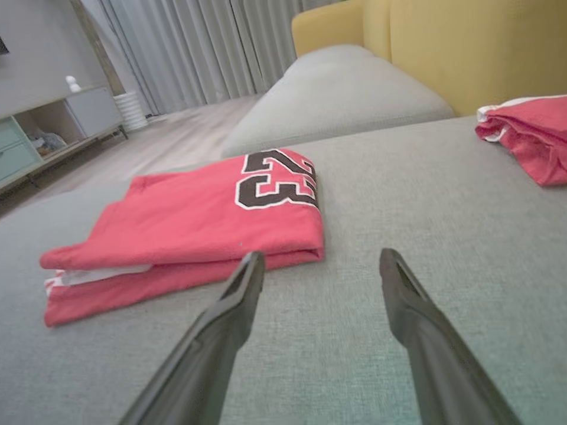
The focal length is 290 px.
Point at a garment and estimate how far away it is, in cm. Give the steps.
Position in the image: (194, 225)
Edges: (41, 265), (316, 197)
Span in the image = √((316 - 41)² + (265 - 197)²) = 283 px
Real span ≈ 20.9 cm
Distance from the camera = focal length · real span / span in the image = 290 · 20.9 / 283 = 21.4 cm
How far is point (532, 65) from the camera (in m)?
0.48
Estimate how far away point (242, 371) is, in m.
0.16
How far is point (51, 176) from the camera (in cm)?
215.4
